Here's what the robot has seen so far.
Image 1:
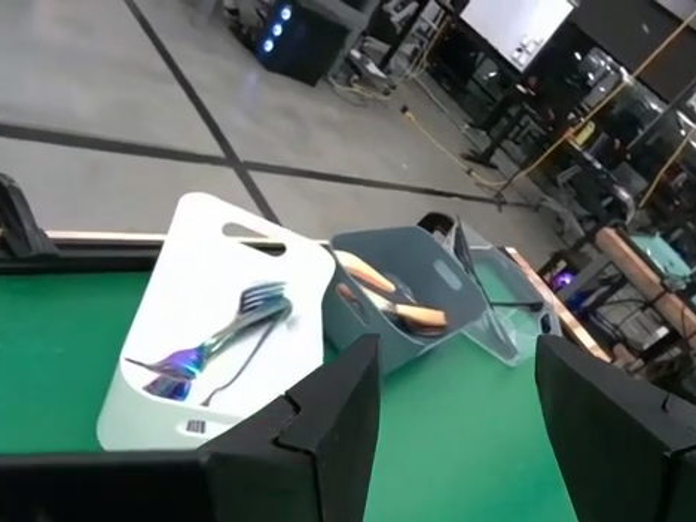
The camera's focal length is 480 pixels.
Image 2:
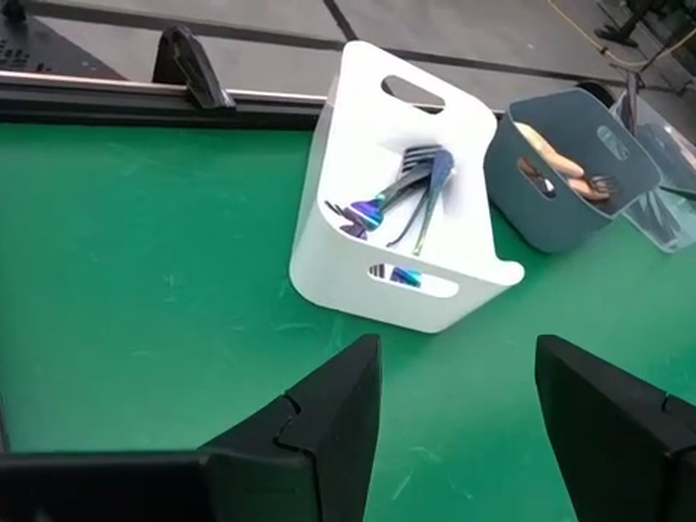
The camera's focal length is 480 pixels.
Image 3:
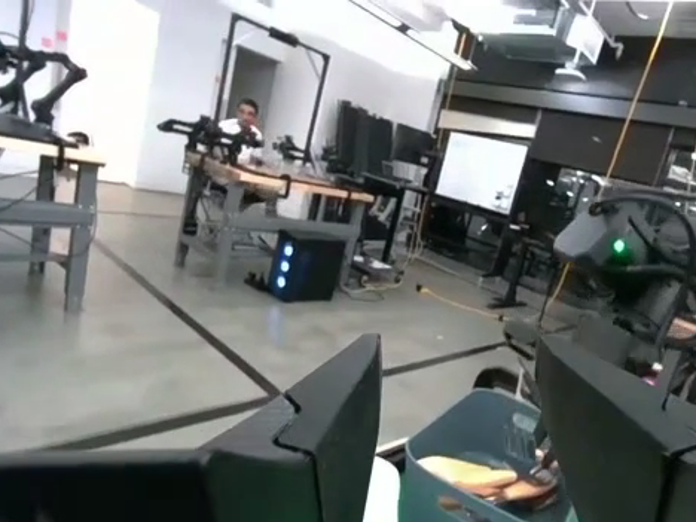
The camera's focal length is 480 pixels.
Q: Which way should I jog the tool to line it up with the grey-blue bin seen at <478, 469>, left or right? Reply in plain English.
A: Right for the grey-blue bin seen at <478, 469>.
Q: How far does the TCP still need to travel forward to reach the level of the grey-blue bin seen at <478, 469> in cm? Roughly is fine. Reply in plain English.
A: 25 cm more.
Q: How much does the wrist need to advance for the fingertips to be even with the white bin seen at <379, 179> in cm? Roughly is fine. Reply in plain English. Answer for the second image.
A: 29 cm forward.
